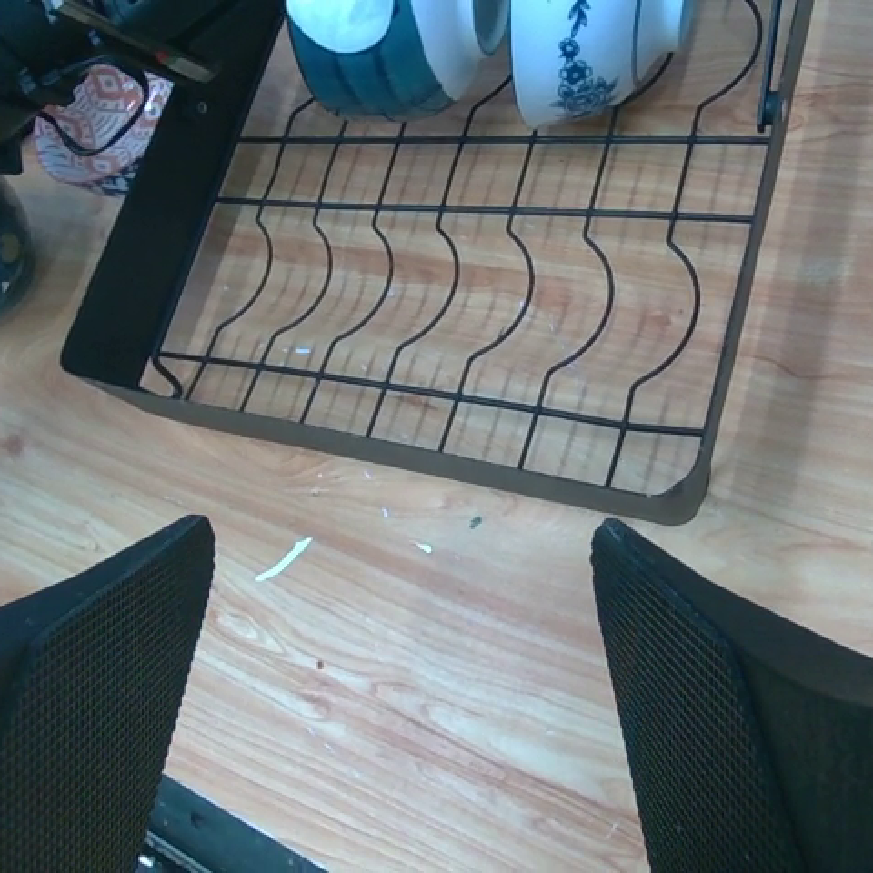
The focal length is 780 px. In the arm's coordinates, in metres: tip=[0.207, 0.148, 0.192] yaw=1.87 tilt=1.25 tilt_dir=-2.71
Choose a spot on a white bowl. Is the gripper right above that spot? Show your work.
White bowl: pixel (590, 46)
Where the gripper would land: (591, 633)
Offset right in the image ≈ 0.031 m
Offset up in the image ≈ 0.203 m
Image right, in the arm's axes = (cos(yaw), sin(yaw)) = (cos(1.87), sin(1.87)) = (-0.295, 0.956)
Image up, in the arm's axes = (-sin(yaw), cos(yaw)) = (-0.956, -0.295)
Move = offset right × image right + offset up × image up = 0.031 × (-0.295, 0.956) + 0.203 × (-0.956, -0.295) = (-0.203, -0.030) m
Goal = tip + move = (0.207, 0.148) + (-0.203, -0.030) = (0.004, 0.118) m
Distance to move = √((-0.203)² + (-0.030)²) = 0.205 m
Lined up (within 0.02 m)? 0.205 ≥ 0.02, so no
